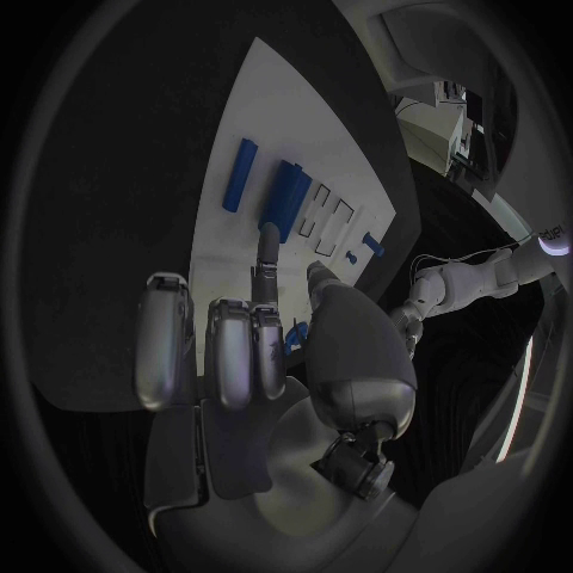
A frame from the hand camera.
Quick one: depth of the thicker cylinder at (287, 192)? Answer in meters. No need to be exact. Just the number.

0.13

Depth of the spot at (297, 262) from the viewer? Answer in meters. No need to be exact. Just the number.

0.24

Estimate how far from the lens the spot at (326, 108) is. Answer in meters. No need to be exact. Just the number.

0.13

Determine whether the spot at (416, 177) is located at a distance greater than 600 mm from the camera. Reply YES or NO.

YES.

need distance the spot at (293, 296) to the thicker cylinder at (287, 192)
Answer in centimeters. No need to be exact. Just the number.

16

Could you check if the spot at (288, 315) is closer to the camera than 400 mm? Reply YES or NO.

YES.

